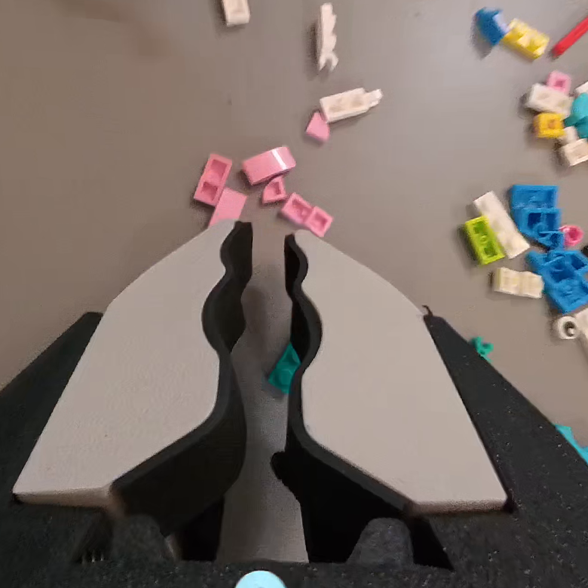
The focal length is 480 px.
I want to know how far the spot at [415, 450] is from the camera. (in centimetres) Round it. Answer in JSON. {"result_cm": 7}
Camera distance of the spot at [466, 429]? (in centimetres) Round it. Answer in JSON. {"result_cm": 7}
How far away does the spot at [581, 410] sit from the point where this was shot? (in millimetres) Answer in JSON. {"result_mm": 175}
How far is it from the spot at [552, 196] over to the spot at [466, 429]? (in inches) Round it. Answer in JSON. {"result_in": 5}
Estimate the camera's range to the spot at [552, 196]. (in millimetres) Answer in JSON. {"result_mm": 178}
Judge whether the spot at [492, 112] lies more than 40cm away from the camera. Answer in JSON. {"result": false}
